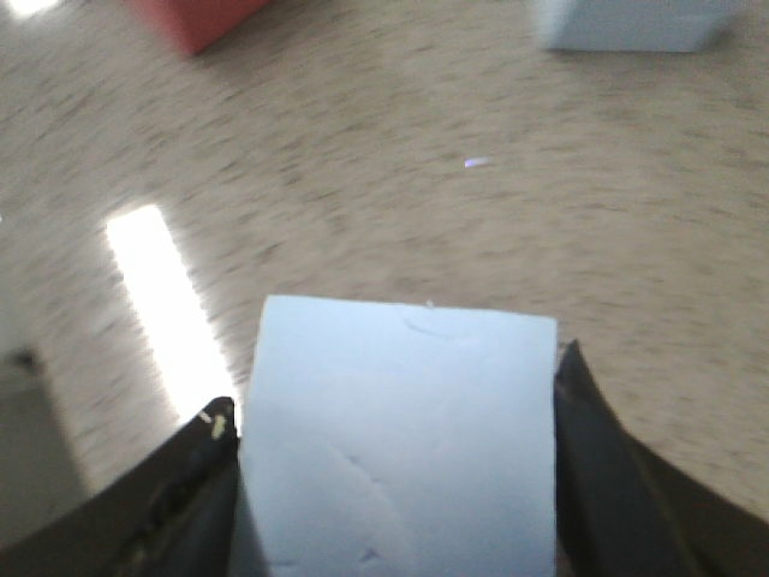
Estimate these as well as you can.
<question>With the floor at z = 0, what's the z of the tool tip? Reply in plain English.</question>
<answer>The tips are 0.068 metres up.</answer>
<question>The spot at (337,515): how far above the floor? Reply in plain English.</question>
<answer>Its height is 0.073 metres.</answer>
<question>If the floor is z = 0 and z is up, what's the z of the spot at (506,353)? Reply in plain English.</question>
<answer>It's 0.073 metres up.</answer>
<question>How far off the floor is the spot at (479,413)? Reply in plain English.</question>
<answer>Its height is 0.074 metres.</answer>
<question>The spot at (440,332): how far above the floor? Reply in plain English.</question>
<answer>It's 0.071 metres up.</answer>
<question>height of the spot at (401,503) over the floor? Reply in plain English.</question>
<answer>Its height is 0.074 metres.</answer>
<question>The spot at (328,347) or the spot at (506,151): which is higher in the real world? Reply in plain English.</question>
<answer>The spot at (328,347) is higher.</answer>
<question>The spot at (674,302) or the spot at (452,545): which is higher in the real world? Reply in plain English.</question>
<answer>It's the spot at (452,545).</answer>
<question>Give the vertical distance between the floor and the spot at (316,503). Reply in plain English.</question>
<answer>Its height is 0.072 metres.</answer>
